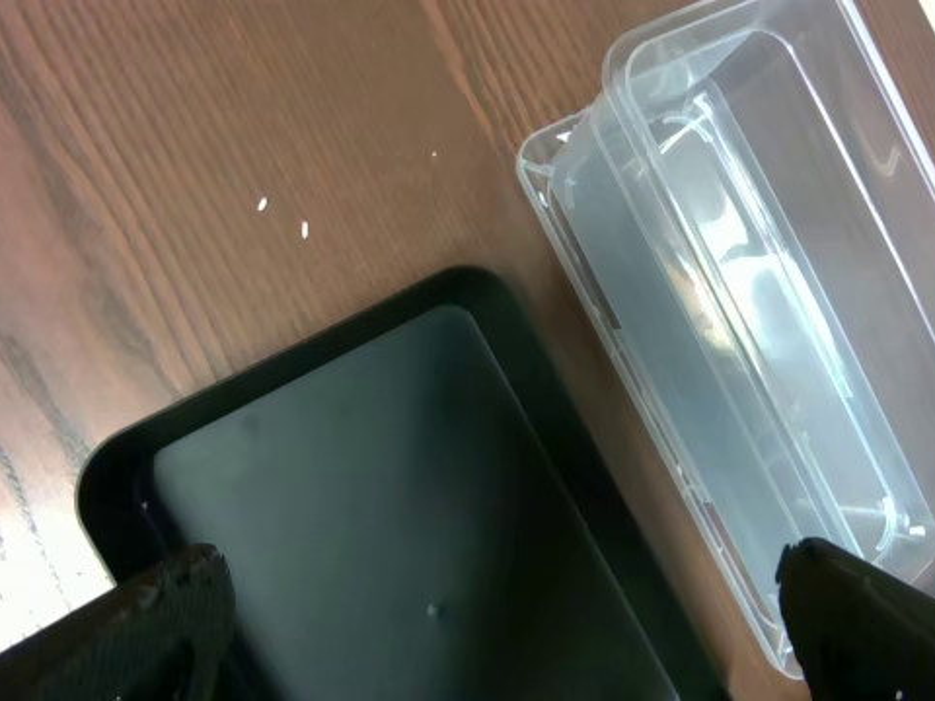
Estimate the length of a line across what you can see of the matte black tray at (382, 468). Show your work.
True size ≈ 18.9 cm
Opposite edges: (226, 668), (603, 467)
Size in the image = √((603 - 226)² + (668 - 467)²) = 427 px
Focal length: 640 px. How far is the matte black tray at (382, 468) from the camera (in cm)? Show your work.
Distance = focal length · true size / size in the image = 640 · 18.9 / 427 = 28.3 cm
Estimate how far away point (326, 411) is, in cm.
28.8
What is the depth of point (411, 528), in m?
0.293
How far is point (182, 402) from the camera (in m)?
0.252
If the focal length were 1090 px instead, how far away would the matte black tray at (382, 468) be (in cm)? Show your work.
Distance = focal length · true size / size in the image = 1090 · 18.9 / 427 = 48.2 cm
